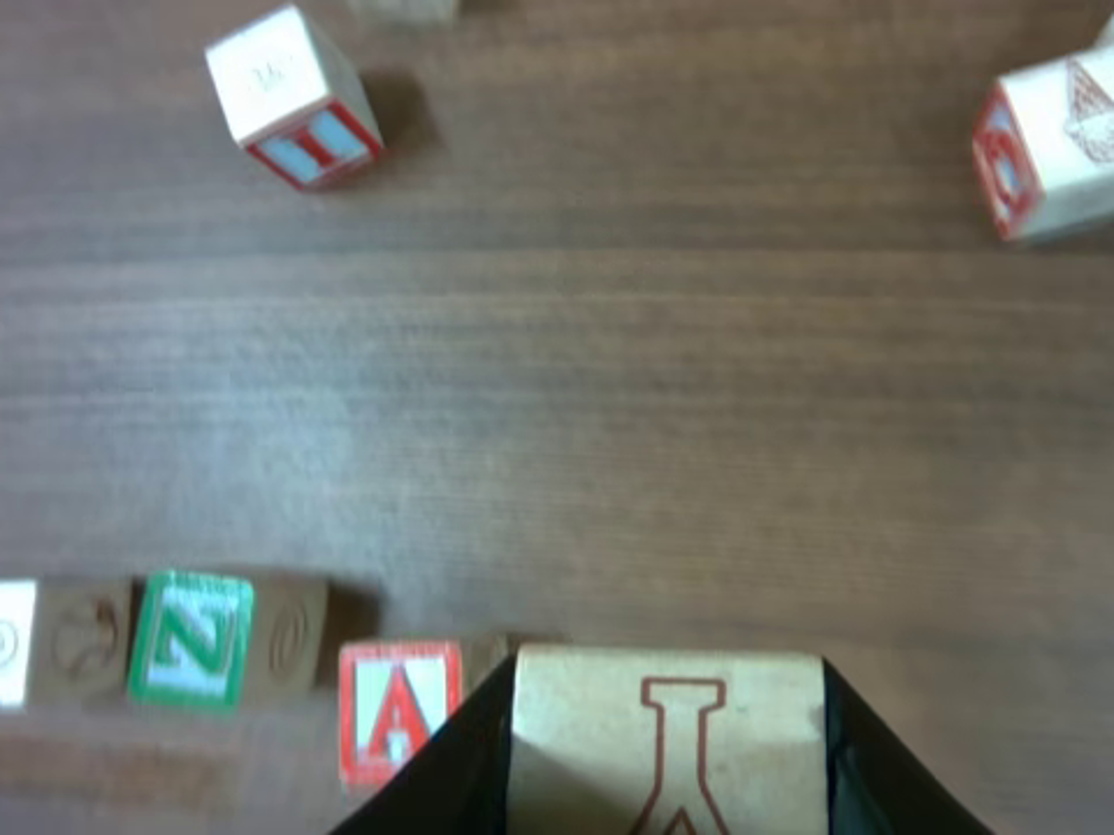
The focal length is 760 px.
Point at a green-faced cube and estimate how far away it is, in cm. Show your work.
Pixel: (193, 634)
Edges: (184, 707), (200, 573)
Size in the image = √((200 − 184)² + (707 − 573)²) = 135 px
Actual size ≈ 3.1 cm
Depth = focal length × actual size ÷ size in the image = 760 × 3.1 ÷ 135 = 17.5 cm
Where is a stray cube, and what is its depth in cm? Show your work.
Pixel: (33, 634)
Edges: (31, 580), (33, 705)
Size in the image = √((33 − 31)² + (705 − 580)²) = 125 px
Actual size ≈ 3.0 cm
Depth = focal length × actual size ÷ size in the image = 760 × 3.0 ÷ 125 = 18.2 cm
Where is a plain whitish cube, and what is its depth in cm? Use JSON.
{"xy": [1080, 154], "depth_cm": 16.4}
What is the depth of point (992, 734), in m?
0.17
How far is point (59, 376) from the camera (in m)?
0.23
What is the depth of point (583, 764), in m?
0.07
